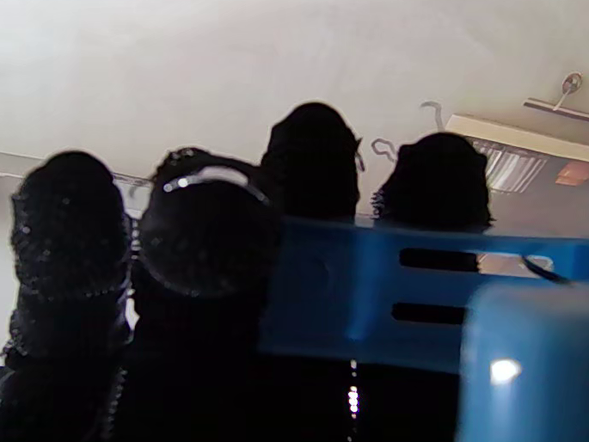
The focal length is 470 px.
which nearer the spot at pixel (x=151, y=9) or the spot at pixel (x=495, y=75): the spot at pixel (x=151, y=9)
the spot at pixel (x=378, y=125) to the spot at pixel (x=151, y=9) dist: 34.4 cm
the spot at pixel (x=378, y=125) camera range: 68.4 cm
